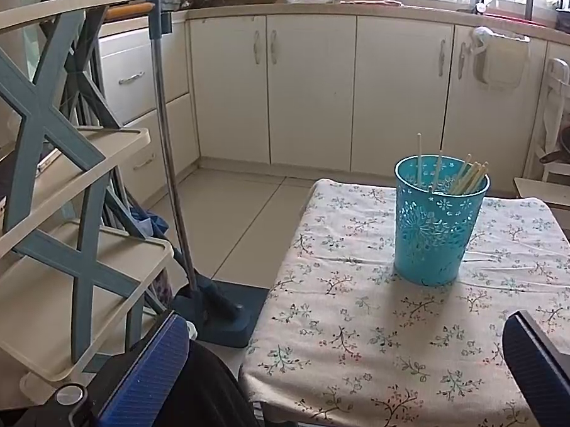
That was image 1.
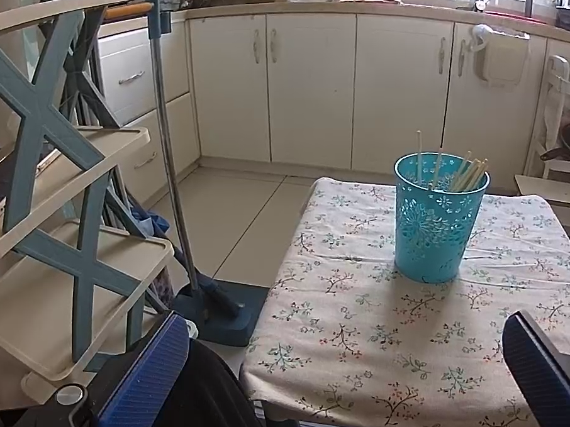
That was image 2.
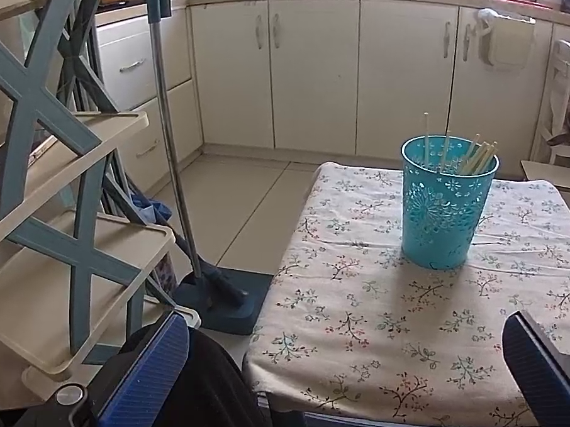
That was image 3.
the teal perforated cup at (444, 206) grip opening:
4.5 inches.
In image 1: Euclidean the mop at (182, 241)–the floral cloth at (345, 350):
19.5 inches.
